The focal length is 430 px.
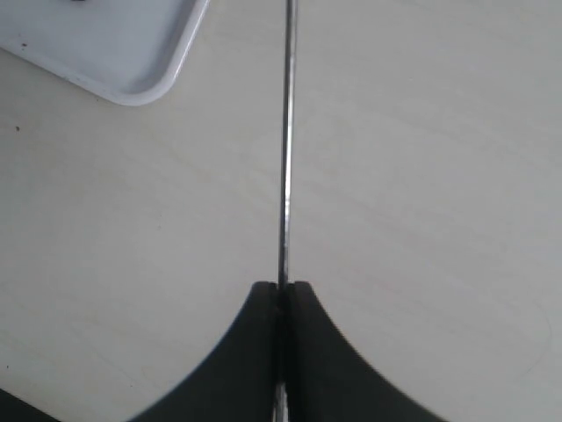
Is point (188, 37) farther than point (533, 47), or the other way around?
point (188, 37)

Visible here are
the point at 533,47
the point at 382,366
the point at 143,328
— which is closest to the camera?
the point at 533,47

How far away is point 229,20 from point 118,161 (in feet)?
0.35

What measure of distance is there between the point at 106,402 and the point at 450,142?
0.26m

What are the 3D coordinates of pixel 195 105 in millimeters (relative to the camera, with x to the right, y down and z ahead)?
(-50, -54, 259)

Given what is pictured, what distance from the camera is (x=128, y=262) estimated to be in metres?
0.27

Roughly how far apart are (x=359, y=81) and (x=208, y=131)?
92mm

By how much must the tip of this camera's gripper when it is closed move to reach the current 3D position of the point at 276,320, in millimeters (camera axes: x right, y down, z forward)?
(0, -4, -22)

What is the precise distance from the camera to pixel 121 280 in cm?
27.3

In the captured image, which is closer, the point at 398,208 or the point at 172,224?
the point at 398,208

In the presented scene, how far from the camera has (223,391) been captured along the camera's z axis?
0.223ft

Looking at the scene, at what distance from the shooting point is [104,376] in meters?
0.28

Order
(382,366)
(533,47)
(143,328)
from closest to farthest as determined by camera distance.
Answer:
(533,47), (382,366), (143,328)

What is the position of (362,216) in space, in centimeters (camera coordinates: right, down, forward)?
(4.7, 1.2, 24.8)

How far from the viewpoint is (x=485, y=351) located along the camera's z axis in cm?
24.2

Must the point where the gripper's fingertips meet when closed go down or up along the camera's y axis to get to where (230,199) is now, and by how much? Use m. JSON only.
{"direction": "up", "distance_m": 0.029}

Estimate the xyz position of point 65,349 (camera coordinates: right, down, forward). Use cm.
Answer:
(-13.9, 10.0, 28.2)

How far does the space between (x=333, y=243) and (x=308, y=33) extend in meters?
0.12

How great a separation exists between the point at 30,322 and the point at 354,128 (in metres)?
0.24

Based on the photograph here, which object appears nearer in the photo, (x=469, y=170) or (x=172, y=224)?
(x=469, y=170)

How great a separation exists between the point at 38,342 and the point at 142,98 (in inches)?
6.82

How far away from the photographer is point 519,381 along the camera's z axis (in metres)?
0.24

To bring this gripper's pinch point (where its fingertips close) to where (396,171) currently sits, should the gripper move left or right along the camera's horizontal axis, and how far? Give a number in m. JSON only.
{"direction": "right", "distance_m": 0.066}

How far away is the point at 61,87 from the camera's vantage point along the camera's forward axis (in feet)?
0.89

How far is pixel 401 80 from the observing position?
240 millimetres

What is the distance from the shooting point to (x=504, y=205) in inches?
9.27

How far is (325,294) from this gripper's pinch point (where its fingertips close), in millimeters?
139
